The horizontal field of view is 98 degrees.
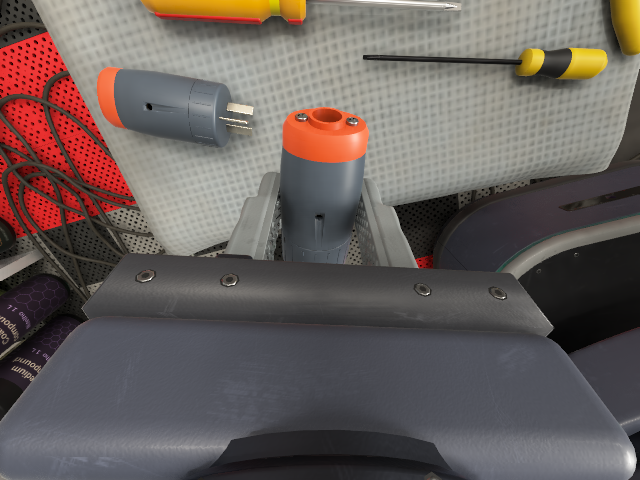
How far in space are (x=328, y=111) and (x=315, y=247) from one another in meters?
0.064

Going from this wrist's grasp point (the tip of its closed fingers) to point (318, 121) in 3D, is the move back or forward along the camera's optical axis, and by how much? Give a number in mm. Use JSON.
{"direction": "back", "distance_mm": 52}

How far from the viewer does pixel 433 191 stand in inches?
9.65

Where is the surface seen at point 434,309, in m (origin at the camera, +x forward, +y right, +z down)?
(0.069, 0.028, 0.017)

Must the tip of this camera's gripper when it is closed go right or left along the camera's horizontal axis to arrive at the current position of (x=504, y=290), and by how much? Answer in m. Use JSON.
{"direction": "right", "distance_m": 0.051}

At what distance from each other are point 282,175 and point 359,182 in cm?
3.5

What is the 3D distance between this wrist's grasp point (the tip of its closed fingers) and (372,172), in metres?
0.088

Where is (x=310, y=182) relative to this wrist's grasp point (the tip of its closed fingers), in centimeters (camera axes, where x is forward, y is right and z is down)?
(-4.1, -0.3, 0.4)

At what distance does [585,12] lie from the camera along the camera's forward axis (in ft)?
0.624

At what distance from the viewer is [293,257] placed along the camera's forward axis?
15.9 centimetres

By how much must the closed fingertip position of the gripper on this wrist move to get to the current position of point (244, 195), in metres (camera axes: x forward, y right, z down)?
(0.077, -0.064, -0.010)

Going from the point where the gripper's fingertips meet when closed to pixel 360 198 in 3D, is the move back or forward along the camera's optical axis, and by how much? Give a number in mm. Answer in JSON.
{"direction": "back", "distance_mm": 18}

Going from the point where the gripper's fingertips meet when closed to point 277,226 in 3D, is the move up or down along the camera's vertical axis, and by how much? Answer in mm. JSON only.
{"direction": "down", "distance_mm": 22}

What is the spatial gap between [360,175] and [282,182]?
3.6 centimetres

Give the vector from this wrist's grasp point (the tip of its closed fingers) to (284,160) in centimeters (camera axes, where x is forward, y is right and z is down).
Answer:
(-3.8, -1.5, -0.7)

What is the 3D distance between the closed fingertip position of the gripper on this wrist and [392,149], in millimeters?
98

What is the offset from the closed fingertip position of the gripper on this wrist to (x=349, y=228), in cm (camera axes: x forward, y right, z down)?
(-1.5, 1.6, 2.2)

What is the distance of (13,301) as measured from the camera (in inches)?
21.99

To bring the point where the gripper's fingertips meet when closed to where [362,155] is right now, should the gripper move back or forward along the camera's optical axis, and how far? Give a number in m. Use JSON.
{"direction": "back", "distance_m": 0.041}

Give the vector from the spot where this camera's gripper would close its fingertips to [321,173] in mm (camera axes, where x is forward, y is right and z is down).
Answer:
(-44, 1, 0)
